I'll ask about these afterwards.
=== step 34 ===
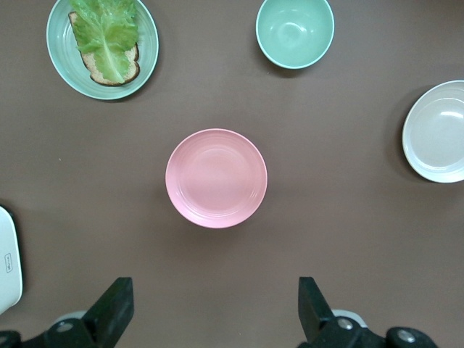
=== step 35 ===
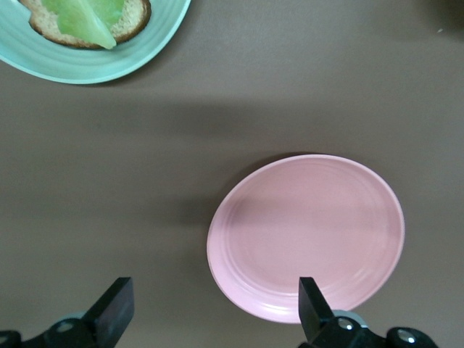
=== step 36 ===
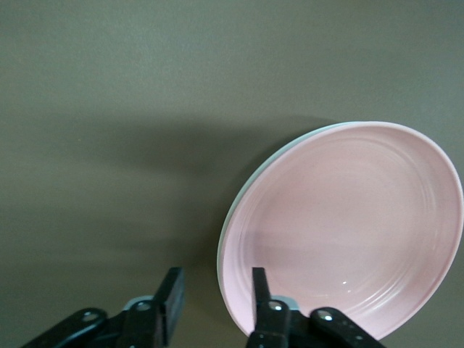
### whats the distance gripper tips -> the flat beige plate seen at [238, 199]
Distance is 0.058 m.

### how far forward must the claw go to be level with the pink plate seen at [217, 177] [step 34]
0.411 m more.

